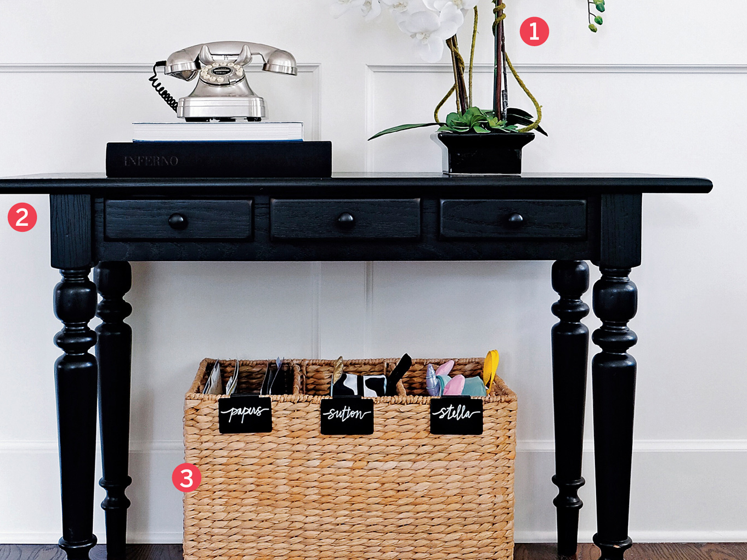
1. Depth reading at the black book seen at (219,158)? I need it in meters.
1.64 m.
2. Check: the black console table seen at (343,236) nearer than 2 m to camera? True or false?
True.
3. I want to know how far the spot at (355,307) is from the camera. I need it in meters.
2.04 m.
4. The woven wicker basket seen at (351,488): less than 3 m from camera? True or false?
True.
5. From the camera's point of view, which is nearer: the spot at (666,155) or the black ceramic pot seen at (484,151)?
The black ceramic pot seen at (484,151).
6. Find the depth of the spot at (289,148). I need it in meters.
1.65 m.
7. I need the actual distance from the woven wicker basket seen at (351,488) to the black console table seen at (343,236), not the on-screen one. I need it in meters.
0.43 m.
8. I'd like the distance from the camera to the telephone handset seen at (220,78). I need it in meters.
1.79 m.
